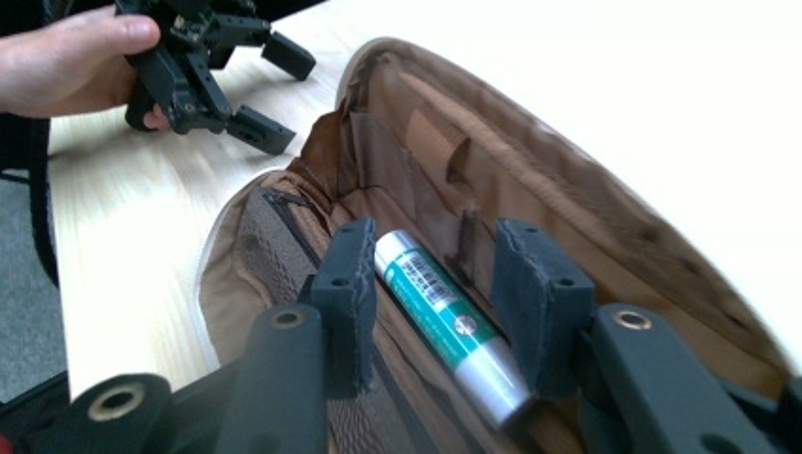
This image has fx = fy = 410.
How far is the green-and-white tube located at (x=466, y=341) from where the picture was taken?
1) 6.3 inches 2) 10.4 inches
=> 1)
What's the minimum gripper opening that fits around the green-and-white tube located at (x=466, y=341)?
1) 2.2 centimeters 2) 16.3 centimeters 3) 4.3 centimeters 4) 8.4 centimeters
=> 1)
